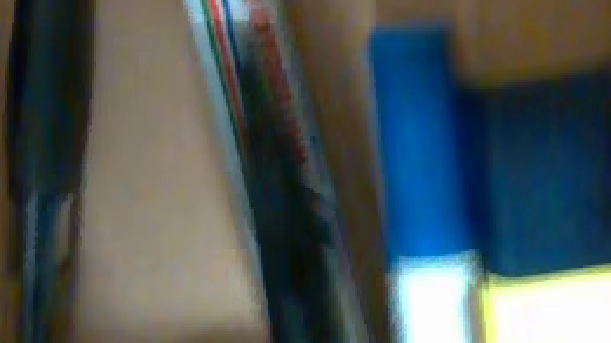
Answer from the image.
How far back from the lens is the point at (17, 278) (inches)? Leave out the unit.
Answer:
5.5
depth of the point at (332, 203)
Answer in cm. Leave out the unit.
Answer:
13.0
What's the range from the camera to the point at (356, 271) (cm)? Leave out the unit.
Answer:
13.7
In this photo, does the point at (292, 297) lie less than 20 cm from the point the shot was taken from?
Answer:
Yes
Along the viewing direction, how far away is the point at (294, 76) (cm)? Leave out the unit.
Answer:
12.7
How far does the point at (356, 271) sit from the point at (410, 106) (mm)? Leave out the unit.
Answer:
32
